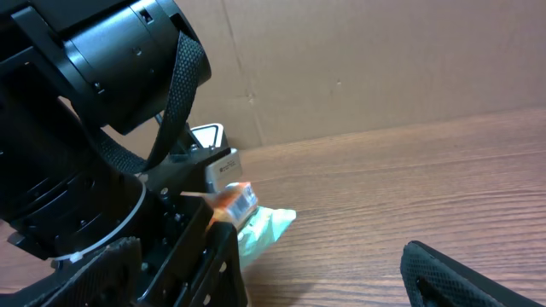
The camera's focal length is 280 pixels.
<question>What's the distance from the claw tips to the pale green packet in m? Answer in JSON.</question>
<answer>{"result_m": 0.127}</answer>
